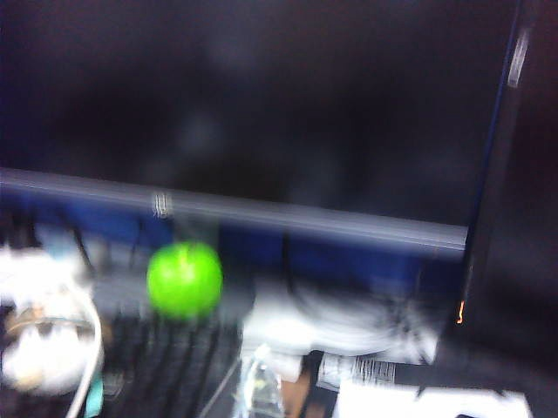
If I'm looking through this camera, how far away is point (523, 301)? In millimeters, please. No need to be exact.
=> 396 mm
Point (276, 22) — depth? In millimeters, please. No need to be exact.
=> 358 mm
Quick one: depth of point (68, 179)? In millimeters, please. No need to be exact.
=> 439 mm
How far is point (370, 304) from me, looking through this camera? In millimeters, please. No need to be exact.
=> 527 mm
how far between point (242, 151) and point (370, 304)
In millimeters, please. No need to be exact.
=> 274 mm
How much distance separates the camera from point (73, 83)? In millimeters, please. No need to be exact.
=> 406 mm
